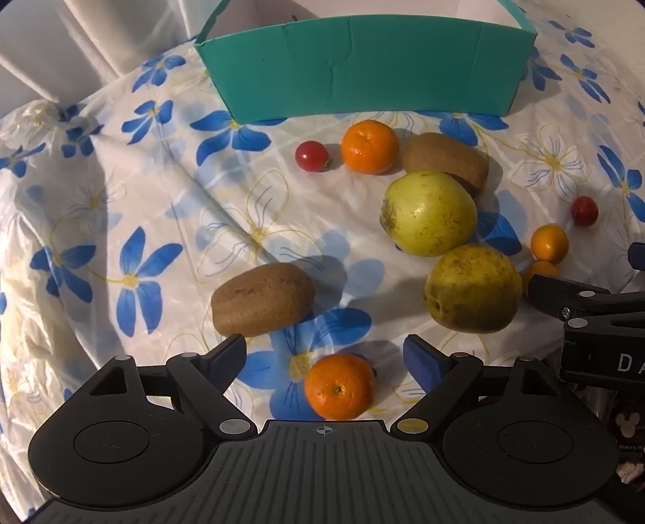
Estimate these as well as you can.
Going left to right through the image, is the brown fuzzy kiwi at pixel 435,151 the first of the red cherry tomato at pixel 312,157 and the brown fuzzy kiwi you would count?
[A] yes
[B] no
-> B
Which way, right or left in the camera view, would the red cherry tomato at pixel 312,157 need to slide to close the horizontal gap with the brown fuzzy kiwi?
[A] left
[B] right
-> B
